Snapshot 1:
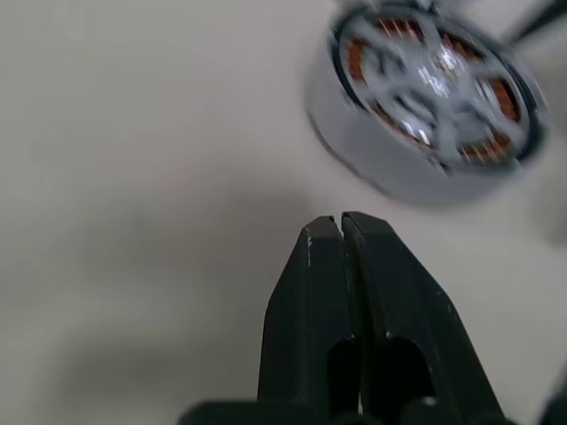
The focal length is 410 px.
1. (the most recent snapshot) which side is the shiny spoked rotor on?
right
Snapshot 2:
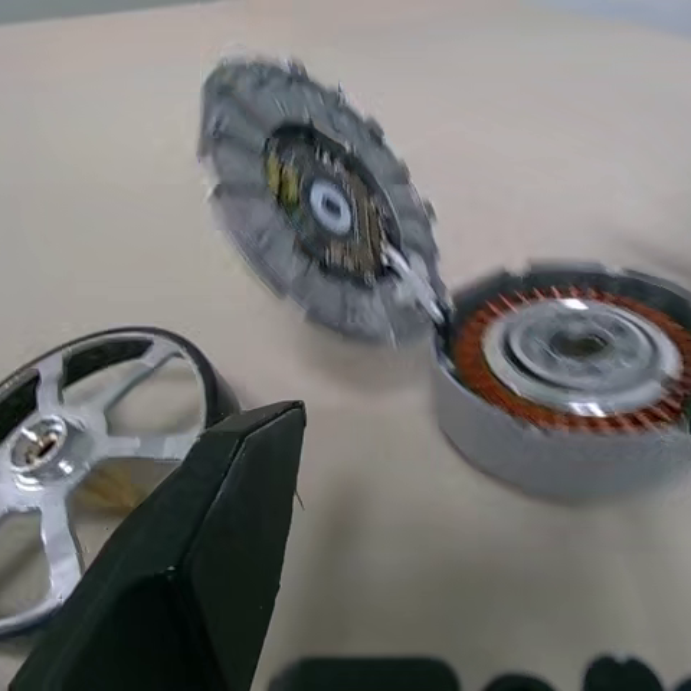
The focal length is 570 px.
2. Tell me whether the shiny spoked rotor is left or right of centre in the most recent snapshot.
left
